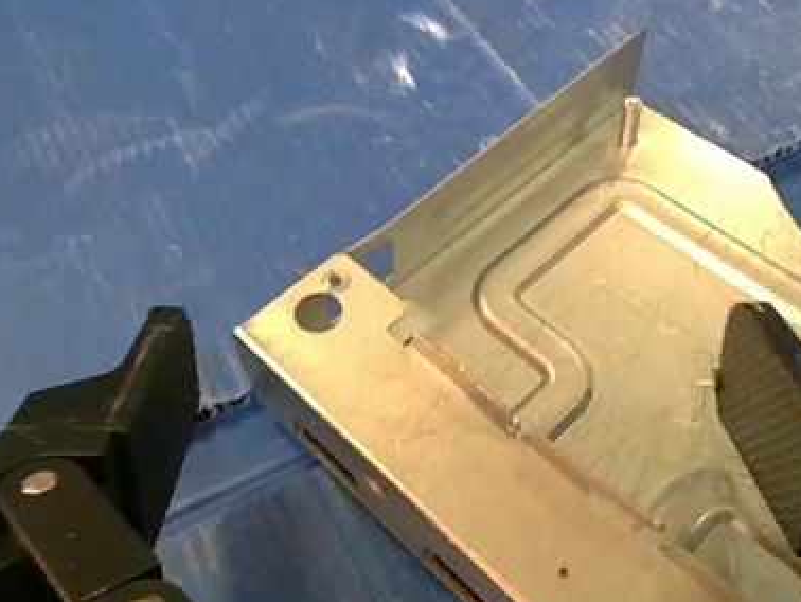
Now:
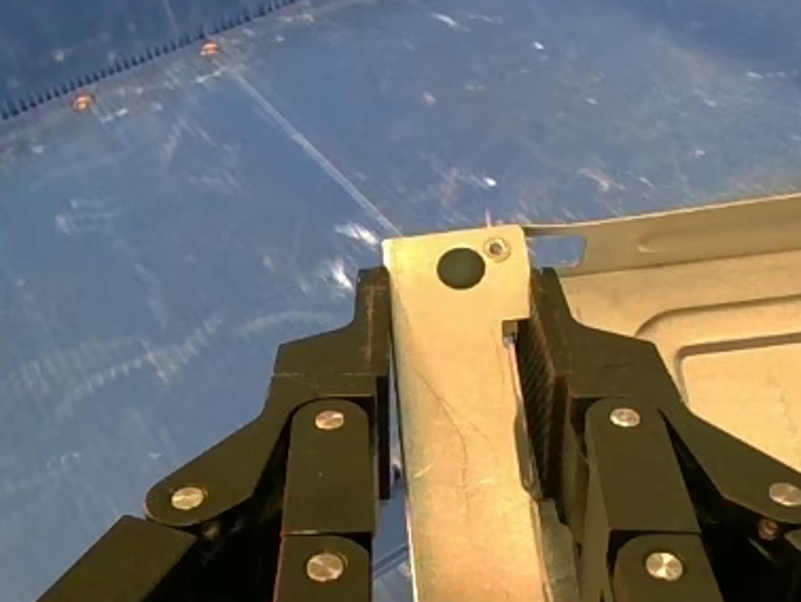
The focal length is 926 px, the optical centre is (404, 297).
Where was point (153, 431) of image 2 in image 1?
[176, 222]
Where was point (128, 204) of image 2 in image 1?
out of view
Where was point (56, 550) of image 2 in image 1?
[59, 341]
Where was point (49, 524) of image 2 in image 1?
[53, 312]
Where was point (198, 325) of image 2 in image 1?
[233, 108]
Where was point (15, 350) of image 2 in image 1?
[22, 113]
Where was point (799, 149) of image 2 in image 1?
out of view
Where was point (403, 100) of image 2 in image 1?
out of view
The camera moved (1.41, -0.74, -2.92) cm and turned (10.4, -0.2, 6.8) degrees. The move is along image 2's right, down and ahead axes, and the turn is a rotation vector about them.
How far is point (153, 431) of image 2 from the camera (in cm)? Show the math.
Same point in image 1: (176, 222)
Lens distortion: small
Without the rotation = (176, 222) rotated by (-10.4, 0.2, -6.8) degrees = (181, 418)
Parallax in x = 181 − 153 = 28 px
Pixels from centre = 181 − 404 = -223 px
Depth = (focal length × move right − pixels from centre × move ahead) / parallax = (926 × 1.41 − (-223) × (-2.92)) / 28 = (1305.66 − 651.16) / 28 = 654.5 / 28 = 23.4 cm
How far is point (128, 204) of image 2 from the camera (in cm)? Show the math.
Same point in image 1: out of view, so can't triangulate
Depth by eye ≈ 29.6 cm
